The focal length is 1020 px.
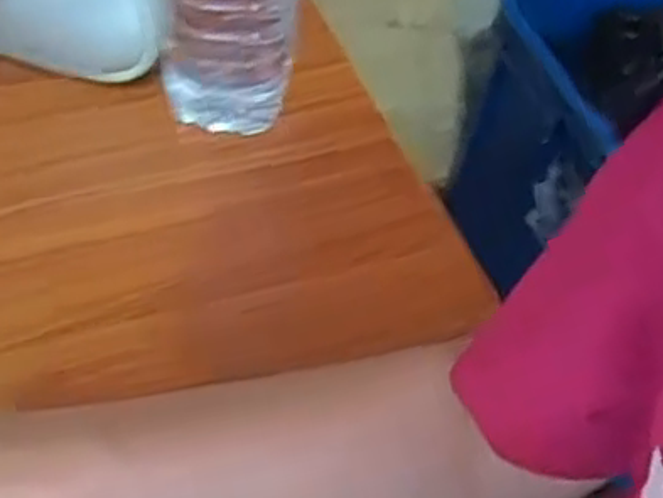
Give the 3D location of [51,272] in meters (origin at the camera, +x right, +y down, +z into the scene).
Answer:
(-0.126, 0.011, 0.456)

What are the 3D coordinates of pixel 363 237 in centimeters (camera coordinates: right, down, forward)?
(1.5, -0.6, 49.0)

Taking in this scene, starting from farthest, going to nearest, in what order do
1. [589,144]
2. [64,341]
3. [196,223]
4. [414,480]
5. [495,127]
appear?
1. [495,127]
2. [589,144]
3. [196,223]
4. [64,341]
5. [414,480]

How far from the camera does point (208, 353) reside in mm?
449

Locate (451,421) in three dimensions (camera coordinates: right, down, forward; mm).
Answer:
(43, 61, 367)

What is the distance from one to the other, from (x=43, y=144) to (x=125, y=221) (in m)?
0.065

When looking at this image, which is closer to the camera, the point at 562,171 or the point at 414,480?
the point at 414,480

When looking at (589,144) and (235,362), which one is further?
(589,144)

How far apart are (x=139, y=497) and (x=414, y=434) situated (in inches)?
3.85

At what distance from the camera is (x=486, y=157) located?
99.5 centimetres

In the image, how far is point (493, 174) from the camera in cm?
100.8

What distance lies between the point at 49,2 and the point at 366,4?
59.5 cm

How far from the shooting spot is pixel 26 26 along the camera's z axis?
0.490 meters

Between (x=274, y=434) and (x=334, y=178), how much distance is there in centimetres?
19.1

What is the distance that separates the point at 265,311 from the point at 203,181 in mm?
83

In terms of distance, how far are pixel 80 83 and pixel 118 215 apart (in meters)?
0.094

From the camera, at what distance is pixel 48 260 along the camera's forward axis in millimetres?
461

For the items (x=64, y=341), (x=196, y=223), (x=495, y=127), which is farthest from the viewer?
(x=495, y=127)

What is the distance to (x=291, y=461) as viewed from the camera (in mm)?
353

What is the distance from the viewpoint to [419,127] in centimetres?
103.7

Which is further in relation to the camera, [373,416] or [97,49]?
[97,49]

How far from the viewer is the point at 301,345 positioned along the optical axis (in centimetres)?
45.9

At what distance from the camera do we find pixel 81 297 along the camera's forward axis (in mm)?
451
